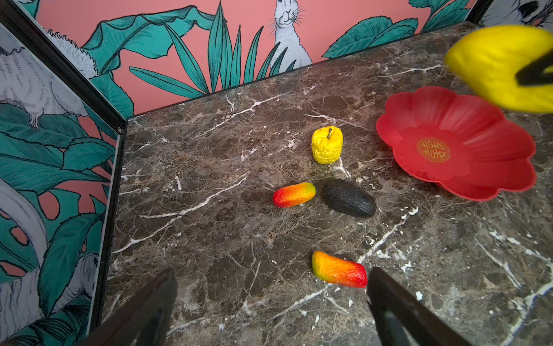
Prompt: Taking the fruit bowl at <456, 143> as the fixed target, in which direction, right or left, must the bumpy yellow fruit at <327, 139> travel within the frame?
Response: Right

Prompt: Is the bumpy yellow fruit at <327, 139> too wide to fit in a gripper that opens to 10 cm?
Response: No

